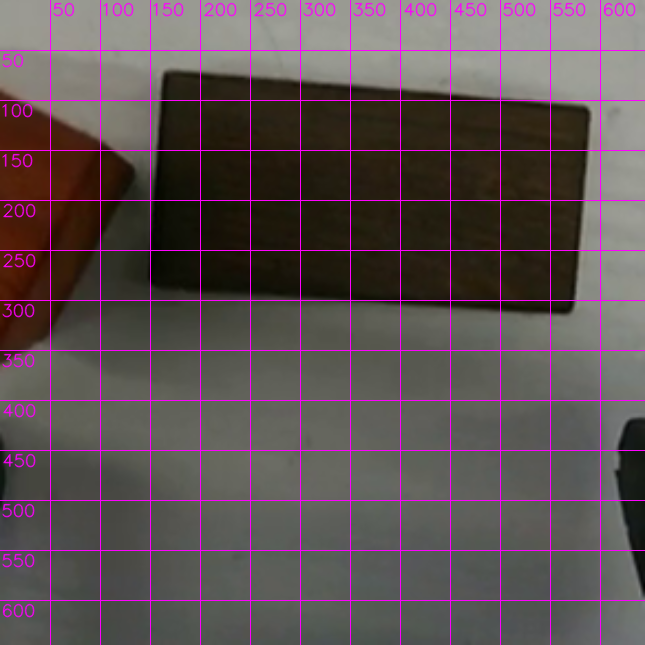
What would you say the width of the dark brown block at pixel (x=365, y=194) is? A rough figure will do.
Around 29 mm
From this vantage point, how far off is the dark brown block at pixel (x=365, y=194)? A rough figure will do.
Around 142 mm
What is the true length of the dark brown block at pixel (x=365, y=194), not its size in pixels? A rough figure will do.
Around 59 mm
